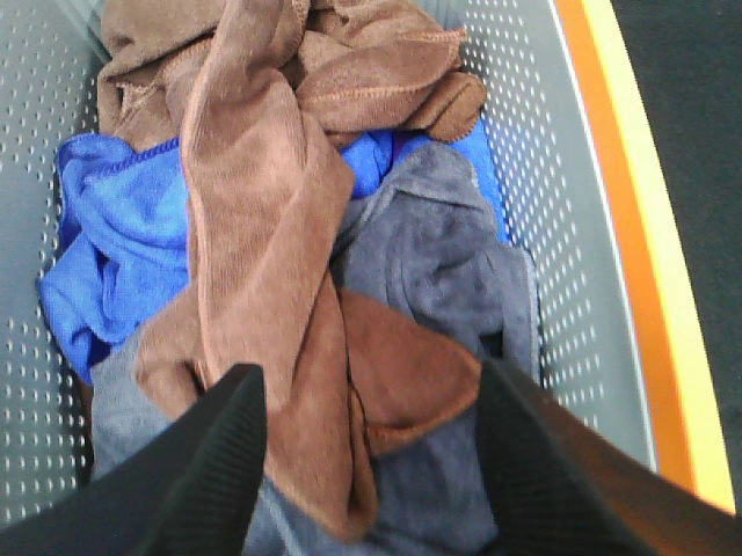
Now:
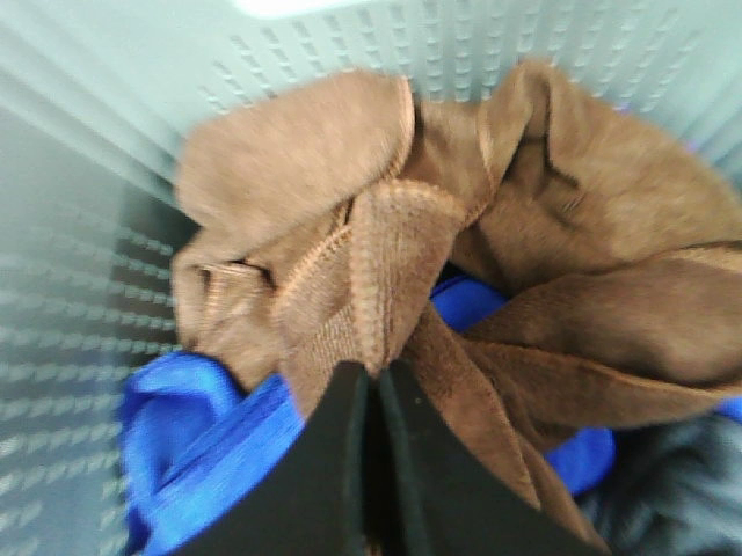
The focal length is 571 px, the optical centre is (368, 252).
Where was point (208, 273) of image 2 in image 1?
[120, 89]
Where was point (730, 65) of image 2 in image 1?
out of view
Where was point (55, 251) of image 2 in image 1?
[23, 26]
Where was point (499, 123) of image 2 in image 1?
out of view
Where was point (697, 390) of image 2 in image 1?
[398, 92]
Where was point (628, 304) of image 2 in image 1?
[370, 63]
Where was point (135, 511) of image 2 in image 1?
[67, 218]
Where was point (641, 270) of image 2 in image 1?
[379, 49]
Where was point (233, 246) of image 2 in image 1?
[137, 53]
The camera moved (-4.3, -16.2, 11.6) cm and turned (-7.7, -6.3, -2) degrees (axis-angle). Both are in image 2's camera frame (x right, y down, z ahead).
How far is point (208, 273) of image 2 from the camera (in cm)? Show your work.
In image 1: (120, 89)
Lens distortion: small
Without the rotation = (120, 89) rotated by (7.7, 6.3, 2) degrees = (189, 3)
Disparity in y = 3 - 273 = -270 px
Pixels from centre = 3 - 252 = -249 px
Depth = (focal length × move down - pixels from centre × move ahead) / disparity = (571 × (-16.2) - (-249) × 11.6) / (-270) = (-9250.2 - (-2888.4)) / (-270) = -6361.8 / (-270) = 23.6 cm
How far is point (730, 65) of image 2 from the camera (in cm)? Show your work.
In image 1: out of view, so can't triangulate
Depth ≈ 19.4 cm
